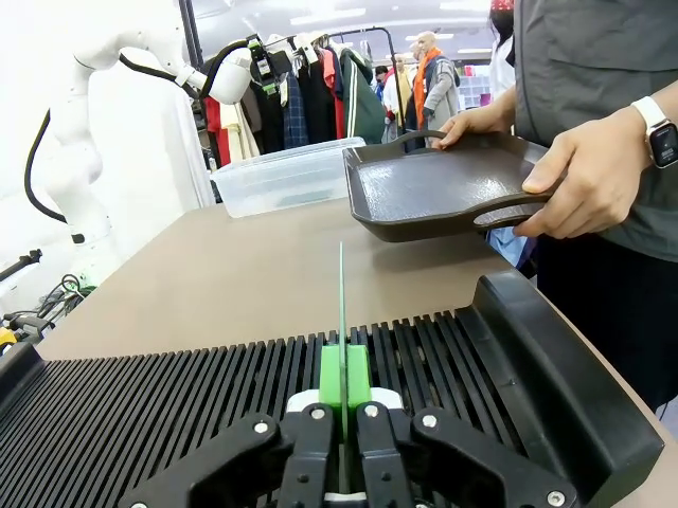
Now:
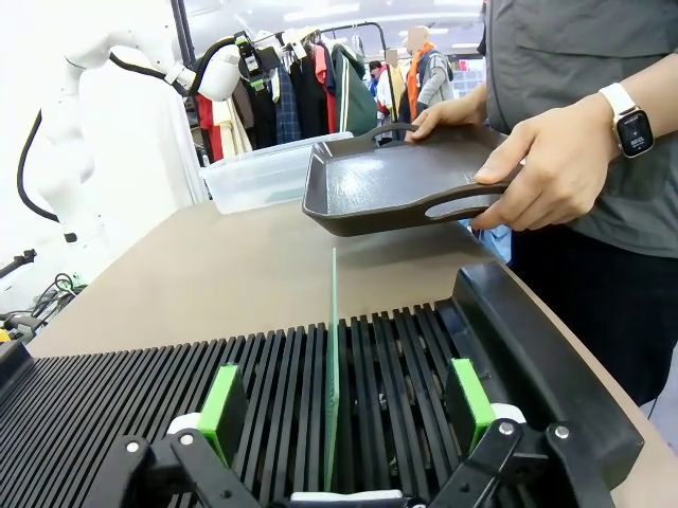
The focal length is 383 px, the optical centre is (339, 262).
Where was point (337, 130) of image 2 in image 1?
[345, 135]
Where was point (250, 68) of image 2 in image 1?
[262, 71]
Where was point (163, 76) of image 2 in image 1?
[174, 78]
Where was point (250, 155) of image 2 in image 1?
[262, 158]
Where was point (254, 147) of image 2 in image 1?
[262, 151]
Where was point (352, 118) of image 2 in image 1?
[359, 122]
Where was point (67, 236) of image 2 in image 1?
[74, 237]
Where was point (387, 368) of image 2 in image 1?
[411, 375]
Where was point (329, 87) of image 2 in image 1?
[337, 91]
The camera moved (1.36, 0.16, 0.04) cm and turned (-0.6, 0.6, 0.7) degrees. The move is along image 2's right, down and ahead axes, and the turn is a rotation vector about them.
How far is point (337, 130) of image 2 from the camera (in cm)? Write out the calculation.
Same point in image 1: (345, 135)
Lens distortion: small
Without the rotation = (345, 135) rotated by (0.6, -0.6, -0.7) degrees = (339, 131)
Shift in x = 339 − 337 = 2 px, too small to triangulate
Estimated depth ≈ 181.4 cm
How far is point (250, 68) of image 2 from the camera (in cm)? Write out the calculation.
Same point in image 1: (262, 71)
Lens distortion: too large to triangulate
Estimated depth ≈ 74.8 cm
